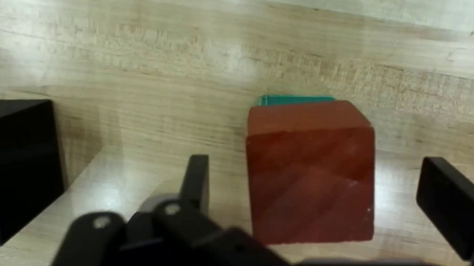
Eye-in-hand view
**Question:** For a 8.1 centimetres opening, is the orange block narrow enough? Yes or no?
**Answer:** Yes

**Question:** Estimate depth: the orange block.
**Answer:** 14.5 centimetres or so.

